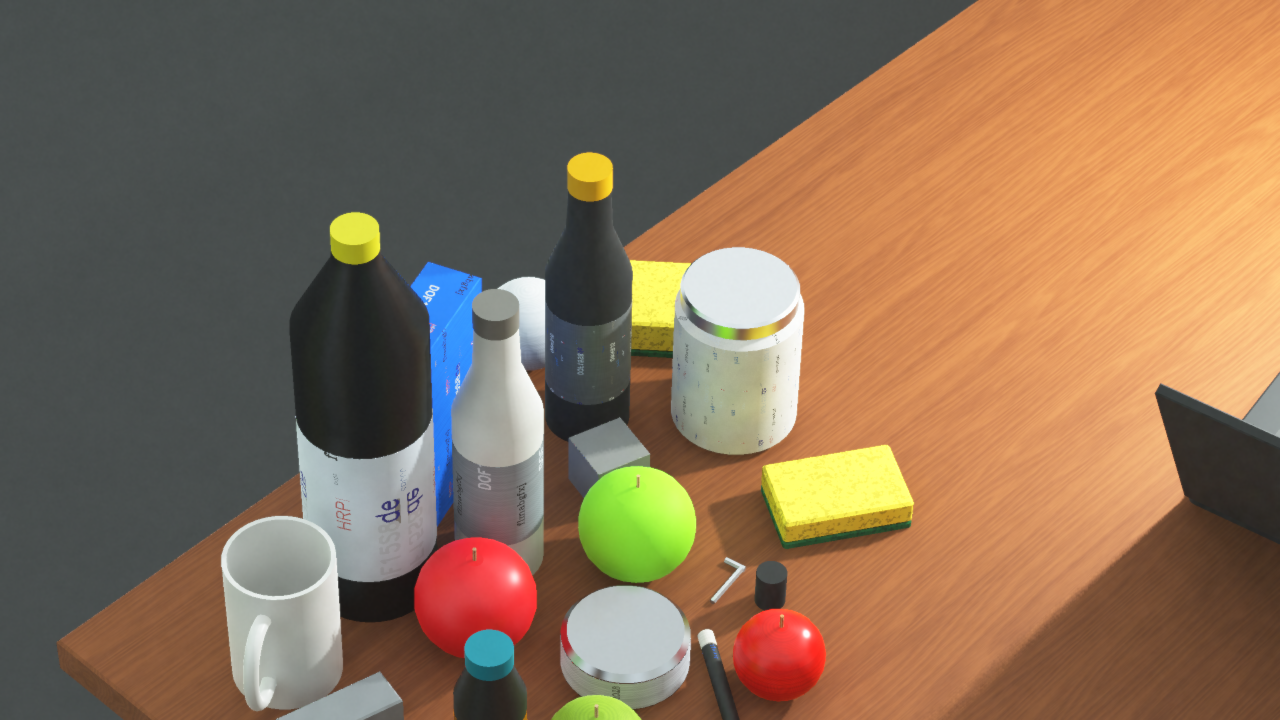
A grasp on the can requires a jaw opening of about eight centimetres.
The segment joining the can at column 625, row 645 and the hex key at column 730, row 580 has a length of twelve centimetres.
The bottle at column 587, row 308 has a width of six centimetres.
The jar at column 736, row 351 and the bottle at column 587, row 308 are eleven centimetres apart.
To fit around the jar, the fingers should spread nine centimetres.
